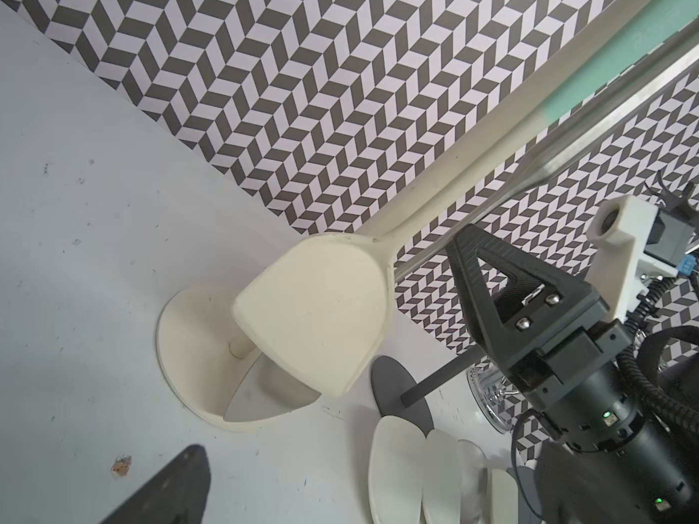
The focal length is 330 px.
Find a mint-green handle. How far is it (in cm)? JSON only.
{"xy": [573, 90], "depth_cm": 16.9}
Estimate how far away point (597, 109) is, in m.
0.180
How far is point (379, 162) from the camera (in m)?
0.521
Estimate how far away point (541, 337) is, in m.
0.197
